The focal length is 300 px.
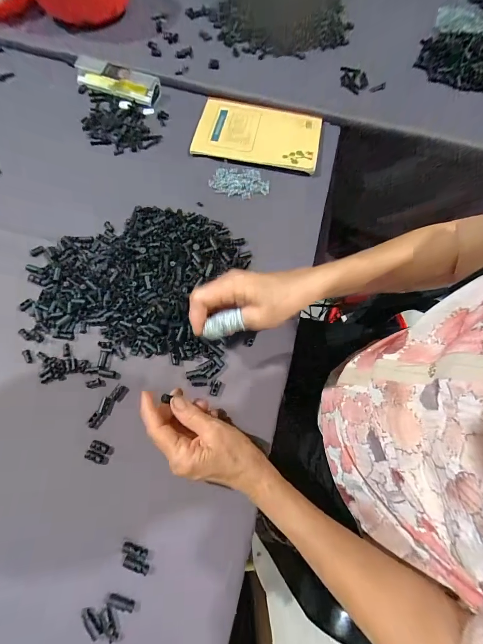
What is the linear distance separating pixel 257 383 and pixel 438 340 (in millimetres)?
191

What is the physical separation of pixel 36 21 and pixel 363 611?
1037 millimetres

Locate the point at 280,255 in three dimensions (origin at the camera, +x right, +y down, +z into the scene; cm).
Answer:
(7.6, -12.7, 59.7)

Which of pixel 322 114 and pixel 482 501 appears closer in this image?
pixel 482 501

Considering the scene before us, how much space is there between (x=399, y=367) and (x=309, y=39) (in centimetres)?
74.1

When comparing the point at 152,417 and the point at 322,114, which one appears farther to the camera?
the point at 322,114

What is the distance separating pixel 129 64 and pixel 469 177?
0.70m

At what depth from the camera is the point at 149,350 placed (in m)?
0.36

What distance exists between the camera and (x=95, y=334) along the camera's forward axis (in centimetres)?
37.4

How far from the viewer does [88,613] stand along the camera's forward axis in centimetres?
25.5

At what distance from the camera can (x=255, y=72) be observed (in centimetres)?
67.4

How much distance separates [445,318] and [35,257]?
1.648 feet

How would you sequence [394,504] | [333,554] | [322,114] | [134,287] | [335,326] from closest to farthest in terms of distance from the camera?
1. [333,554]
2. [394,504]
3. [134,287]
4. [335,326]
5. [322,114]

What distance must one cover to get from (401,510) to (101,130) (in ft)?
2.27

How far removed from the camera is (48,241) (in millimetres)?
443

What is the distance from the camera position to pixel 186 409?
0.29m

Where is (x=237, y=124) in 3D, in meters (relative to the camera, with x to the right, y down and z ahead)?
(-0.007, -0.336, 0.531)

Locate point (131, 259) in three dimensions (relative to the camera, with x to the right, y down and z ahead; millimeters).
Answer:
(-147, -82, 403)

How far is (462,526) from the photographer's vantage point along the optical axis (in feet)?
0.65

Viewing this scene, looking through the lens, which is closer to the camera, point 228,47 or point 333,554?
point 333,554

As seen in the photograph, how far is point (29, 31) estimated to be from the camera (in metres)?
0.63

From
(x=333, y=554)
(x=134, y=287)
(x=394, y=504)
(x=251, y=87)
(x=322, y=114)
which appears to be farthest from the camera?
(x=251, y=87)

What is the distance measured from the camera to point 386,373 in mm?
310
